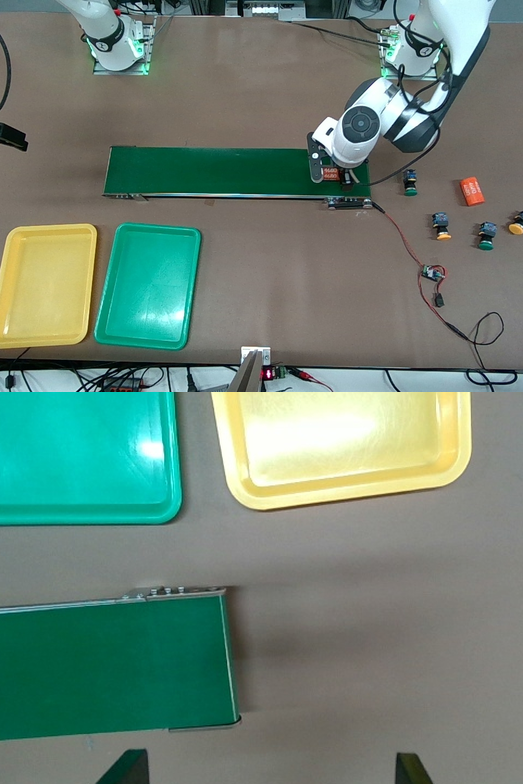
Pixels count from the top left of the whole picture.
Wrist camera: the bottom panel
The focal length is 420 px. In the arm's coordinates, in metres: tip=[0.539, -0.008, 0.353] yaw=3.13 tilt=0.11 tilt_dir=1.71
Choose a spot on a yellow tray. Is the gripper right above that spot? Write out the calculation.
Yellow tray: pixel (344, 425)
Going straight down, the gripper lands at: (286, 592)
Offset right in the image ≈ 0.066 m
Offset up in the image ≈ 0.189 m
Image right, in the arm's axes = (cos(yaw), sin(yaw)) = (cos(3.13), sin(3.13)) = (-1.000, 0.012)
Image up, in the arm's axes = (-sin(yaw), cos(yaw)) = (-0.012, -1.000)
Move = offset right × image right + offset up × image up = 0.066 × (-1.000, 0.012) + 0.189 × (-0.012, -1.000) = (-0.068, -0.188) m
New position = tip + move = (0.539, -0.008) + (-0.068, -0.188) = (0.471, -0.196) m
Length of the move = √((-0.068)² + (-0.188)²) = 0.200 m
Lined up (within 0.02 m)? 0.200 ≥ 0.02, so no
